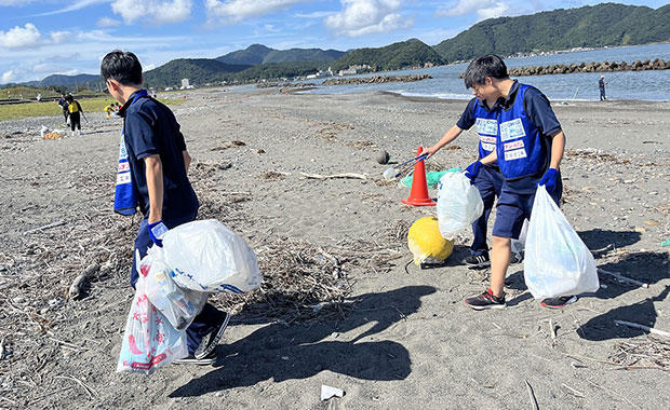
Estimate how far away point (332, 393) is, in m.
2.914
